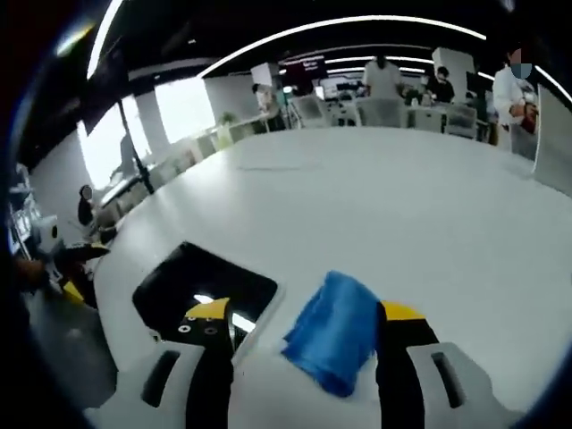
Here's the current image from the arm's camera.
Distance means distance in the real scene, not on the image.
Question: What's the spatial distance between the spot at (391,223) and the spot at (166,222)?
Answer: 49.9 cm.

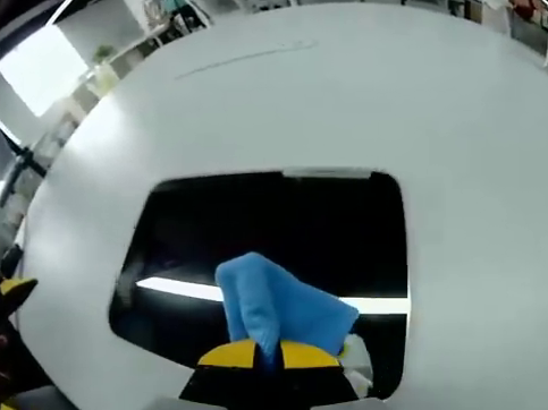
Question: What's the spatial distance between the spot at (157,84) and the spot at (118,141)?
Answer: 20.6 cm.

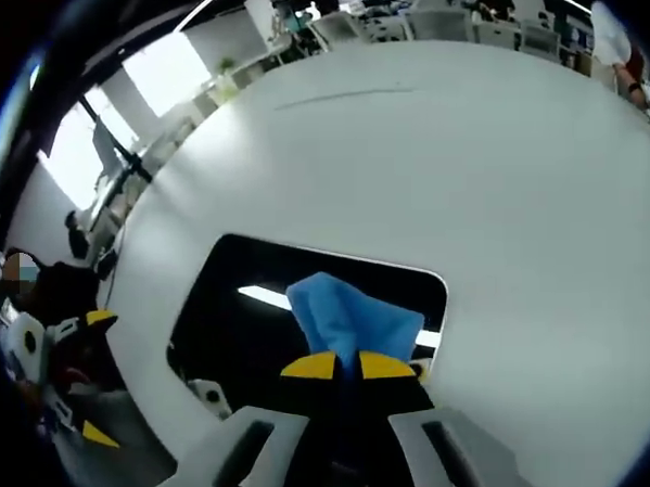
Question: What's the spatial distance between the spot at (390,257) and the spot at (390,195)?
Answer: 6.1 cm.

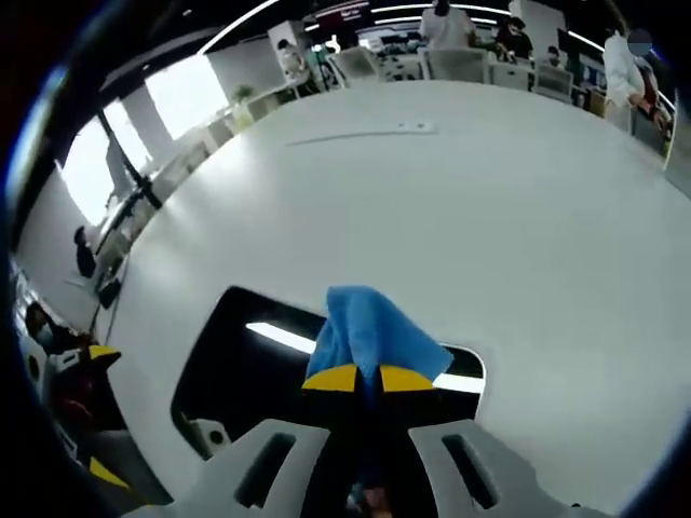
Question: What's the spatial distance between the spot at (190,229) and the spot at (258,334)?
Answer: 28.6 cm.

